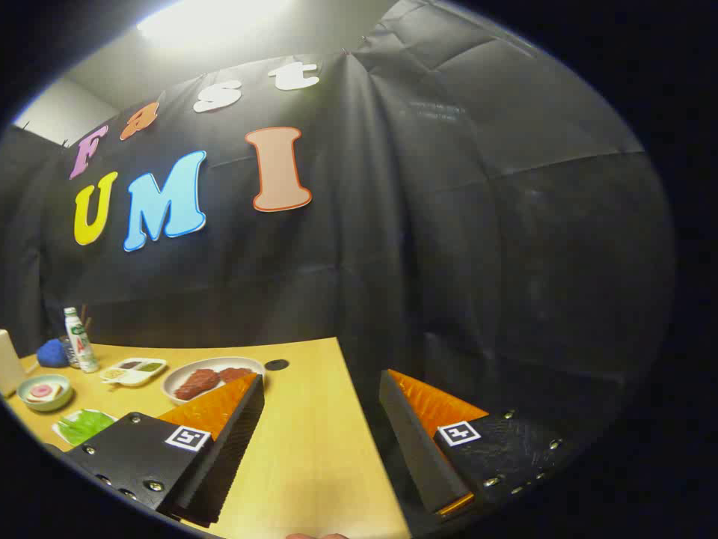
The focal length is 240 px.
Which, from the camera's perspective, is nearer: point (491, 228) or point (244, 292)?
point (491, 228)

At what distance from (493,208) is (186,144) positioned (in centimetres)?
90.7

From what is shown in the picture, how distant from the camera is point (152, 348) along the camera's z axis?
0.533 m

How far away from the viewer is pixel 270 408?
27.5 centimetres

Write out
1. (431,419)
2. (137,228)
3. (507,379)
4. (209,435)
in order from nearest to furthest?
(209,435), (431,419), (507,379), (137,228)

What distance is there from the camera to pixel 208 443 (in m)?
0.052

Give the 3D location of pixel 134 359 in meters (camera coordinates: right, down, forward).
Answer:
(-0.585, 0.276, 0.400)

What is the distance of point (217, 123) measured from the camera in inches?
21.84

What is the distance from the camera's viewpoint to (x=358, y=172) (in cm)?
58.4

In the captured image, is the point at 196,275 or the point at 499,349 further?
the point at 196,275

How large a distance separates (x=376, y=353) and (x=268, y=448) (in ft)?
1.445

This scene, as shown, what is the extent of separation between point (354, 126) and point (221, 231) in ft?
1.642

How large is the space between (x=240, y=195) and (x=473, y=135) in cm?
64.8

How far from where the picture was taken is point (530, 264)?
0.439 metres

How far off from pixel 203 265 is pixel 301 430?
543mm

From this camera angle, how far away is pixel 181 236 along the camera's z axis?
545 mm

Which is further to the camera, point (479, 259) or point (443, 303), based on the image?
point (443, 303)

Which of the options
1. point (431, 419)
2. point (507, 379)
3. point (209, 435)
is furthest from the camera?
point (507, 379)

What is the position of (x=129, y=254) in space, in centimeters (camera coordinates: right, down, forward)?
(-72.2, -6.9, 52.1)

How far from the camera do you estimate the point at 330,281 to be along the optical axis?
0.619m

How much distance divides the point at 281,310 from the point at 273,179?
400 mm

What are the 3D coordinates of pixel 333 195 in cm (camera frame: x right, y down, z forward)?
(-6.0, -22.2, 60.7)

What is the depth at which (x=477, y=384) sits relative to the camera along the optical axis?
1.627 ft
